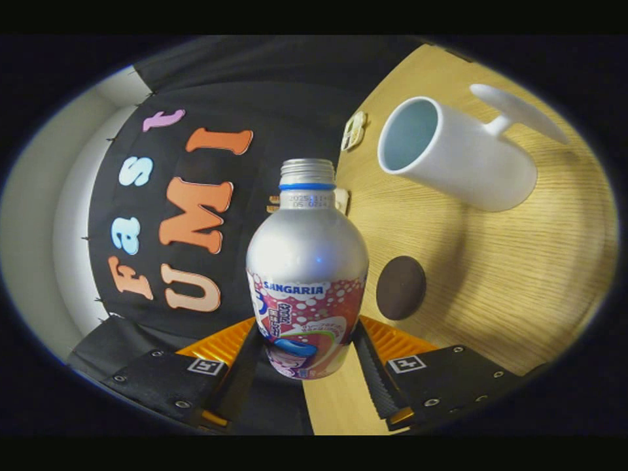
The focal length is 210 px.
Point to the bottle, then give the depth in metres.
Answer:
(307, 261), 0.090 metres

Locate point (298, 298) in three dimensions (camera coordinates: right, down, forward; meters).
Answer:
(-0.007, 0.033, 0.093)

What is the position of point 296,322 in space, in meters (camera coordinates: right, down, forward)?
(-0.008, 0.049, 0.098)

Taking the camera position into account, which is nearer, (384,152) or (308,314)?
(308,314)

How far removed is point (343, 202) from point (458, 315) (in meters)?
0.347

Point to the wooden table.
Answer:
(504, 288)

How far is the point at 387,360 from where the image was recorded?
2.94 inches

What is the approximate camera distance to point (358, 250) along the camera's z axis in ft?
0.332

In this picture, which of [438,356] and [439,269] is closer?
[438,356]

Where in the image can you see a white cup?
(455, 157)

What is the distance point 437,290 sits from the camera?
0.163 metres

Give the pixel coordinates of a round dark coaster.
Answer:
(401, 288)

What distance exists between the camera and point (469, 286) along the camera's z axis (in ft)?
0.419

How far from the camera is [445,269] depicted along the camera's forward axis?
0.524ft

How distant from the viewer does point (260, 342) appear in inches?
4.69

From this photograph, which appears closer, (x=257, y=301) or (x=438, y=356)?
(x=438, y=356)

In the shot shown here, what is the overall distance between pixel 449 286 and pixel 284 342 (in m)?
0.140

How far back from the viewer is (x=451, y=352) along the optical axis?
70mm

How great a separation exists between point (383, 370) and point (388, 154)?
14.4 centimetres

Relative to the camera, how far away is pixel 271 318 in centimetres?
10.2

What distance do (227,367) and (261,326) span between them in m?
0.042
